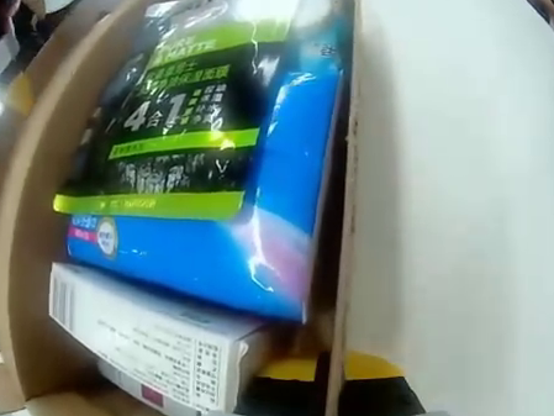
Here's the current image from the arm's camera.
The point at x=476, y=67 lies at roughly 13.8 cm from the camera.
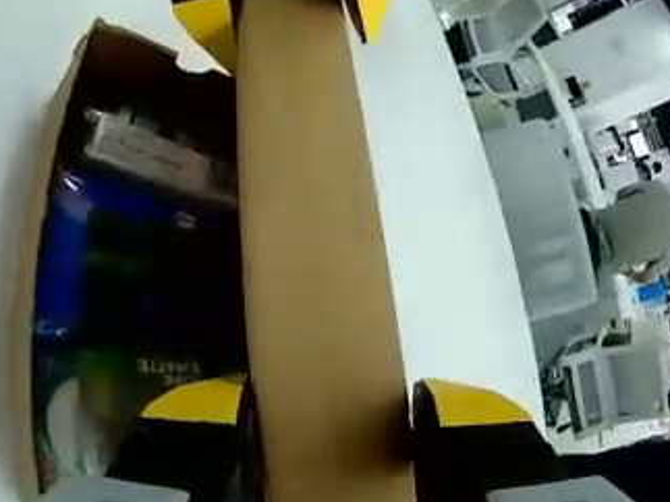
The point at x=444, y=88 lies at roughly 85.2 cm from the camera.
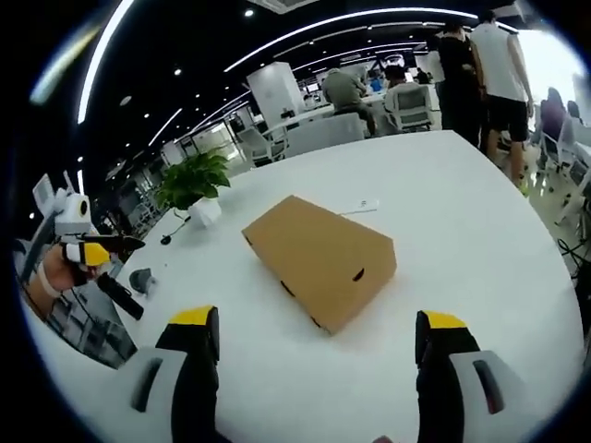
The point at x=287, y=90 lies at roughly 399.9 cm from the camera.
